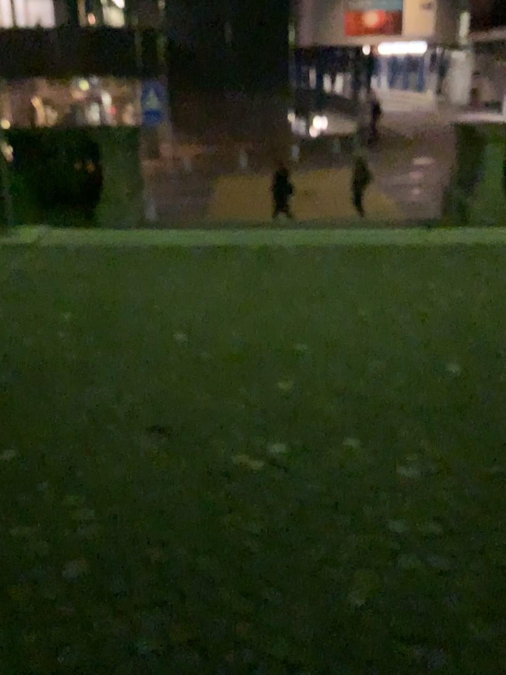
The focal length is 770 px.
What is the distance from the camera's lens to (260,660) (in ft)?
6.76

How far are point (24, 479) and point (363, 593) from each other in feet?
4.72

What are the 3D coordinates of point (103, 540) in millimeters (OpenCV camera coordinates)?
(-516, 697, 2632)

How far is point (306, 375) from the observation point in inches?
161

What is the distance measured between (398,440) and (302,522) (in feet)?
2.62

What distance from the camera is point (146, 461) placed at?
319 centimetres

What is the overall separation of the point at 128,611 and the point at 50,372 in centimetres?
214

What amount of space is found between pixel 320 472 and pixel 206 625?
1.02m

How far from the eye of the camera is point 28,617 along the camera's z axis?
7.33 feet

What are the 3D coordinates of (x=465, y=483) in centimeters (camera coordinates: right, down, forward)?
(83, 57, 298)

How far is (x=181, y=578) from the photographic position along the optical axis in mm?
2420

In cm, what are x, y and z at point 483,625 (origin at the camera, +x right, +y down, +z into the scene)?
(67, 83, 220)

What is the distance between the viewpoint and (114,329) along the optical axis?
4.91 m

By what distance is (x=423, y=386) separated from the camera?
3.93 meters

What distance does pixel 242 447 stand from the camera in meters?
3.31

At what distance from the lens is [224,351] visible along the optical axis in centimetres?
450
